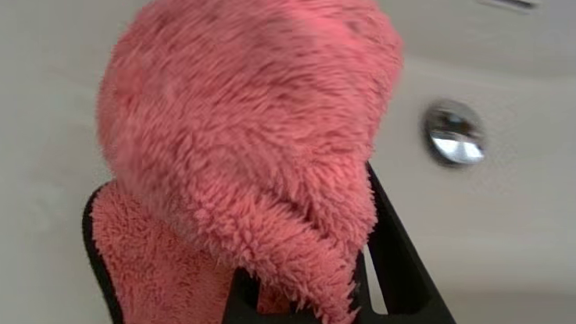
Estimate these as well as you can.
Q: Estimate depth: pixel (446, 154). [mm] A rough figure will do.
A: 513
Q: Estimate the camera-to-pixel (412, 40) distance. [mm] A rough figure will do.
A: 520
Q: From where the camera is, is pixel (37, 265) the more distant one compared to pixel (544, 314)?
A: Nope
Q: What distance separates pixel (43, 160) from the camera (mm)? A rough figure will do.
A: 314
